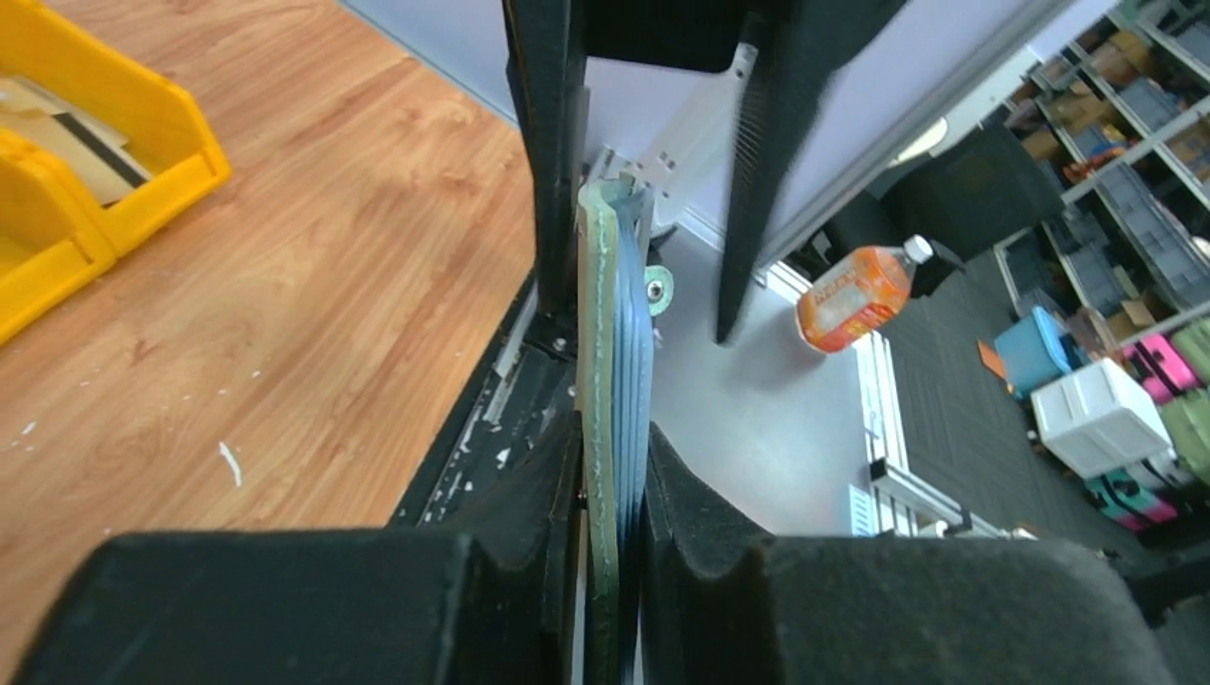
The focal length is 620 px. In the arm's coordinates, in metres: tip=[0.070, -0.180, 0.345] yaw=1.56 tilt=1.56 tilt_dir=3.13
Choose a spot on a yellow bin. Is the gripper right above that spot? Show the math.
Yellow bin: at (52, 220)
Where the gripper would land: (328, 674)
Error right in the image ≈ -0.247 m
Error up in the image ≈ 0.219 m
Image right, in the arm's axes = (cos(yaw), sin(yaw)) = (cos(1.56), sin(1.56)) = (0.011, 1.000)
Image up, in the arm's axes = (-sin(yaw), cos(yaw)) = (-1.000, 0.011)
Move = error right × image right + error up × image up = -0.247 × (0.011, 1.000) + 0.219 × (-1.000, 0.011) = (-0.222, -0.245) m
Target = tip + move = (0.070, -0.180) + (-0.222, -0.245) = (-0.152, -0.425) m
Distance to move = √((-0.222)² + (-0.245)²) = 0.331 m
Lined up (within 0.02 m)? 0.331 ≥ 0.02, so no
